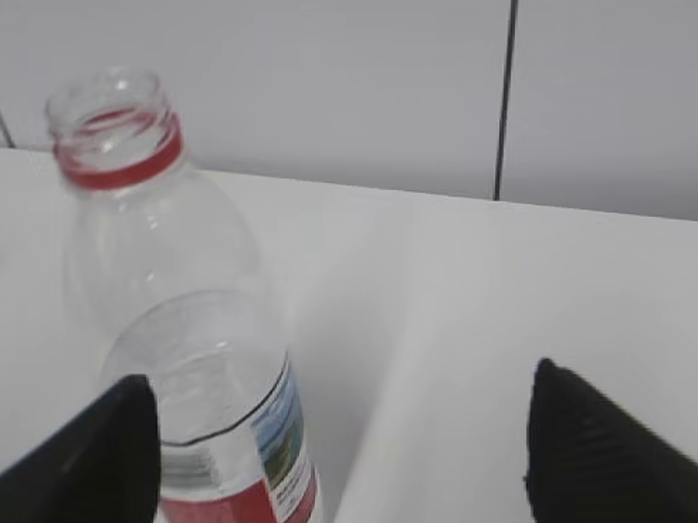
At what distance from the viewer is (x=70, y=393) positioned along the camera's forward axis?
39.6 cm

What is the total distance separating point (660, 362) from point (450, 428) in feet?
0.395

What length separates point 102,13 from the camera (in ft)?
1.593

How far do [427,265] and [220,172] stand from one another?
204 mm

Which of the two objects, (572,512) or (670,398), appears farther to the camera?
(670,398)

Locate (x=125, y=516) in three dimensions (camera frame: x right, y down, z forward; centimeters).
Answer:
(-3.2, 3.6, 9.9)

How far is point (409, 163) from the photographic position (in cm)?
50.8

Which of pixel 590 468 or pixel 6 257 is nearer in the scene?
pixel 590 468

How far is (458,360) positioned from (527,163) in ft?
0.546

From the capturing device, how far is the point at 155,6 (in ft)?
1.548

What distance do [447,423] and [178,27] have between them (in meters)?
0.319

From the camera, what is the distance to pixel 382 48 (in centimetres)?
45.1

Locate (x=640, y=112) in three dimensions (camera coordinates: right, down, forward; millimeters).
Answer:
(182, -93, 438)

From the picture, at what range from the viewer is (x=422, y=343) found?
399 mm

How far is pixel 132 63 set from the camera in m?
0.509

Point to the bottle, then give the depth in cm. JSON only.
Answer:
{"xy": [197, 379], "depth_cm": 20.3}

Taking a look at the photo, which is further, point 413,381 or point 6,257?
point 6,257

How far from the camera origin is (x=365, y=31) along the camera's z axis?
44.6 centimetres
